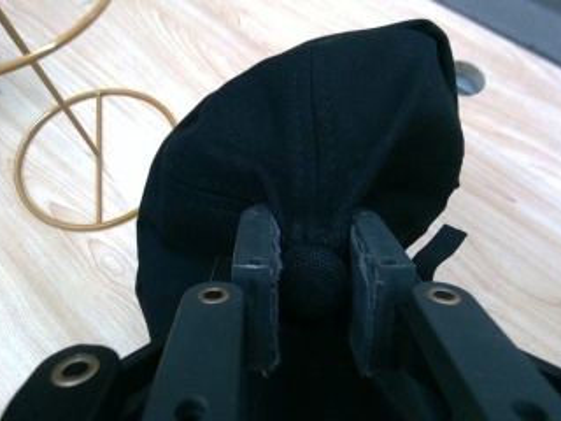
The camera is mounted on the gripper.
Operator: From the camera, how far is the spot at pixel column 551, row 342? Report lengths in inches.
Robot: About 11.7 in.
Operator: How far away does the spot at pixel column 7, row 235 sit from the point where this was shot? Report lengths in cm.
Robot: It's roughly 33.3 cm from the lens.
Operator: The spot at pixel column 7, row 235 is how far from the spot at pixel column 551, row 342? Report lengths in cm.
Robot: Around 46.2 cm, point to point.
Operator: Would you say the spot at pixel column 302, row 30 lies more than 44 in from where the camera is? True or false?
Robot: false
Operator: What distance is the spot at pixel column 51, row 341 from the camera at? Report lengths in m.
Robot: Approximately 0.297 m.
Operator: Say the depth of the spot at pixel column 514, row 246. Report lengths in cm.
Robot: It's about 33.2 cm away.
